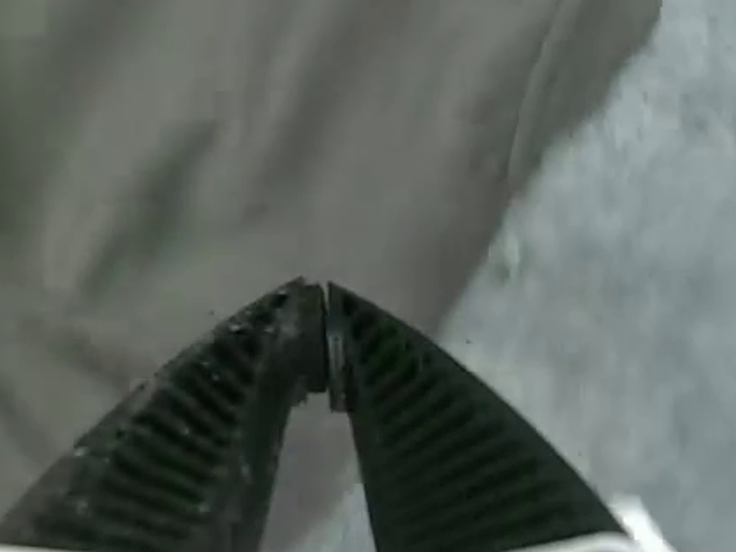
> Next: the surface at (545,398) or the surface at (258,377), which is closer to the camera?
surface at (258,377)
> Check whether the surface at (600,20) lies at a greater depth than the surface at (156,507). Yes or no?
yes
> What distance is the surface at (365,218) from the camera at in meters?
0.205
> Does the surface at (384,92) fall at a range of less than 0.11 meters from the camera? Yes or no?
no
